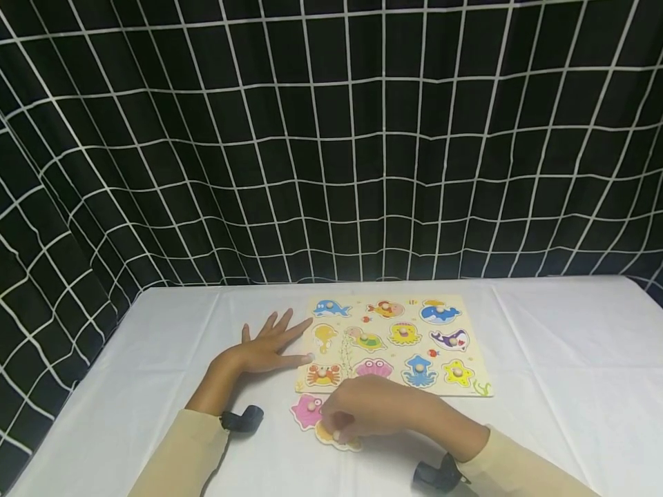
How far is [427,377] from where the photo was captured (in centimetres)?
55.0

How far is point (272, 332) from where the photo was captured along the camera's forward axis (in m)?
0.643

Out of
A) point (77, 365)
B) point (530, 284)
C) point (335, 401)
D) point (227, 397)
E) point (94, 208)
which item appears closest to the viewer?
point (335, 401)

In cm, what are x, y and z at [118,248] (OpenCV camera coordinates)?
(-41.5, 0.0, 69.7)

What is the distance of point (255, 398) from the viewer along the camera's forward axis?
55.0 cm

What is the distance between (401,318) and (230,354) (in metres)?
0.304

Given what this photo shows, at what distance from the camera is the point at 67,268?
0.542 m

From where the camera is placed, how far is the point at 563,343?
1.934 feet

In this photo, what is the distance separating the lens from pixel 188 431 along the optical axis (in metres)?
0.444

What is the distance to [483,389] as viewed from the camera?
530 millimetres

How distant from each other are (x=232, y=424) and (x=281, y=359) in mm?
126

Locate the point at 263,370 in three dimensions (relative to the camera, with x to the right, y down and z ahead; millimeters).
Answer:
(-107, 215, 567)

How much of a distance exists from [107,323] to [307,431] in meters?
0.421

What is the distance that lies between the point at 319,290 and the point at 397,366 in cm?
24.2

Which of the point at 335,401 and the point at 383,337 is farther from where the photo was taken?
the point at 383,337

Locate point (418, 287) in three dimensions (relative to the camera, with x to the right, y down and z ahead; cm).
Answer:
(17.5, 8.7, 72.2)

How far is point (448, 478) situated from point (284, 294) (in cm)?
44.0

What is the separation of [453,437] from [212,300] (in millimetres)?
523

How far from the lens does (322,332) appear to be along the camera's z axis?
64.3 centimetres

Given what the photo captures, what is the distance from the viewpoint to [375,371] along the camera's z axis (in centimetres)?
57.6

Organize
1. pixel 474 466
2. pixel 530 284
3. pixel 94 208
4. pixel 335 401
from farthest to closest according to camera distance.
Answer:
pixel 530 284 → pixel 94 208 → pixel 335 401 → pixel 474 466

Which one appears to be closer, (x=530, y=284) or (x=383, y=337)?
(x=383, y=337)

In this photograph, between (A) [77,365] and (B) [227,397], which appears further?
(A) [77,365]
